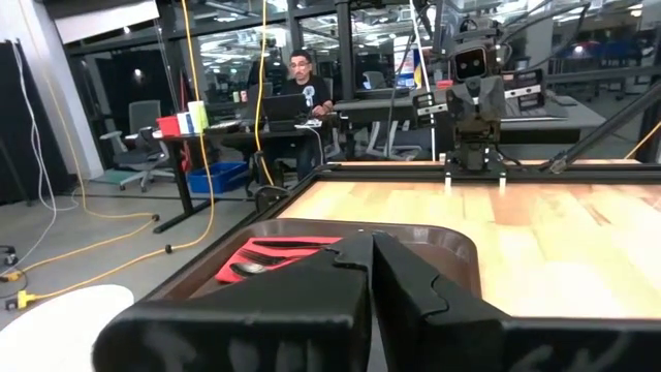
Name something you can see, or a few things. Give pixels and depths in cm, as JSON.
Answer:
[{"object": "person", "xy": [301, 79], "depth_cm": 291.2}]

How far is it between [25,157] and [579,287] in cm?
512.2

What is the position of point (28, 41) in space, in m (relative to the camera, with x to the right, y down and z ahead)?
(-3.474, -1.680, 3.777)

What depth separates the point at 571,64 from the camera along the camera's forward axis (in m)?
2.92

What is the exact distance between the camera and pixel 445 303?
6.1cm

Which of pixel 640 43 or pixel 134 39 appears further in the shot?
pixel 134 39

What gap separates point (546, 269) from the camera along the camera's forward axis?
1.367 feet

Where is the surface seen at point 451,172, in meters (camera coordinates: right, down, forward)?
(0.263, -0.039, 0.742)

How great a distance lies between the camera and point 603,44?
2840 millimetres

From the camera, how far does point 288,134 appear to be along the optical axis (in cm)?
209.9

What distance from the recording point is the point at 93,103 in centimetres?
415.4

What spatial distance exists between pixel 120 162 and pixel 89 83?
109.2 cm

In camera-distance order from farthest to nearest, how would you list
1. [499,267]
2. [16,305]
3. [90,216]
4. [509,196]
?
[90,216] > [16,305] > [509,196] > [499,267]

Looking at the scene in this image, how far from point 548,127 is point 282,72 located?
3.19 meters

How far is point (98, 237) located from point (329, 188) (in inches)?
117.14

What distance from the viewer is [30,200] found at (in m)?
3.88

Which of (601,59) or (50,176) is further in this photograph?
(50,176)

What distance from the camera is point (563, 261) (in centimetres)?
42.6
